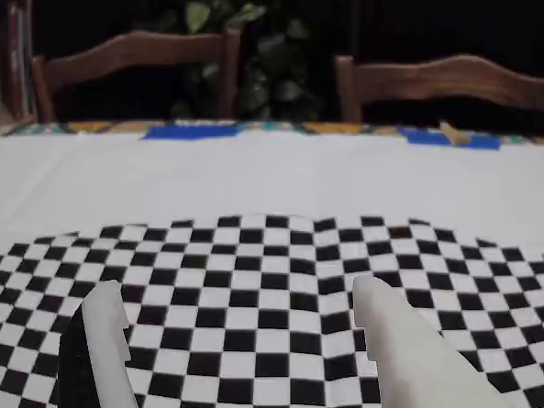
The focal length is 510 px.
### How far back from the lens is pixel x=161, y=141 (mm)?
The depth is 585mm.

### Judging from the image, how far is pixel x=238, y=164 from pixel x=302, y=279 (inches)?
Approximately 7.9in.

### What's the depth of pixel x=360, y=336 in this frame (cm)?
29.9cm from the camera.

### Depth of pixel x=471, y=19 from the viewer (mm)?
Pixel x=471, y=19 sits about 1026mm away.

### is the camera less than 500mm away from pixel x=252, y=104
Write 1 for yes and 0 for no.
0

